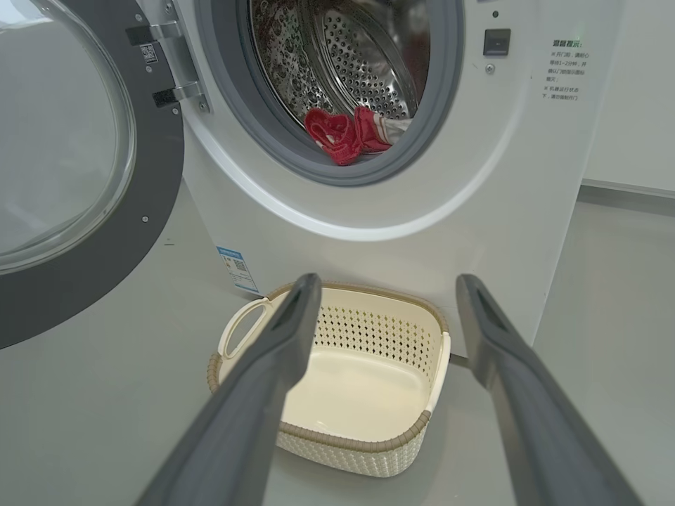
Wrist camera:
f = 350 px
Operator: Tell me the distance between the camera and the point at (479, 405).
Robot: The camera is 46.5 cm from the point at (479, 405).
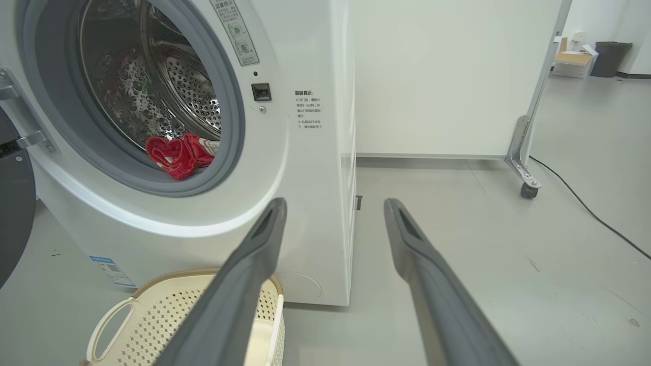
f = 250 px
Operator: Tell me the distance between the camera and the point at (404, 65).
Robot: The camera is 74.0 cm from the point at (404, 65).
